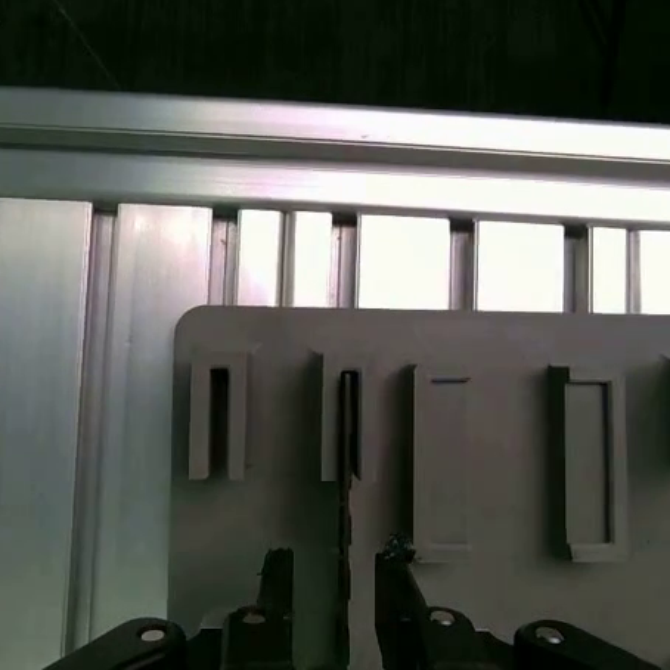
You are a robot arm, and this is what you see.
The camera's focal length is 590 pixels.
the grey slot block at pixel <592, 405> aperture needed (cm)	1.8
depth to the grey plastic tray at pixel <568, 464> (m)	0.176
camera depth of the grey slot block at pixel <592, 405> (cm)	17.8
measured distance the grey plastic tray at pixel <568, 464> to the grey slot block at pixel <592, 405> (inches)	0.8
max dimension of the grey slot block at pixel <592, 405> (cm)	5.7
